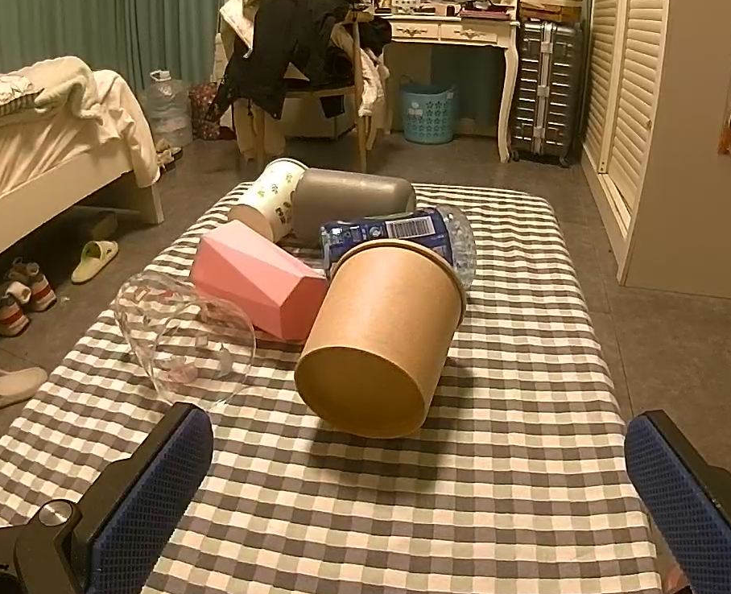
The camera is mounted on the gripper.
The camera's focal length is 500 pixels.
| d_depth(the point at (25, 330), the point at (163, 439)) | 110.5 cm |
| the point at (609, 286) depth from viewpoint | 134.2 cm |
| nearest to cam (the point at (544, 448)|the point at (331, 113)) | the point at (544, 448) |
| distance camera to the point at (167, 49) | 303.8 cm |
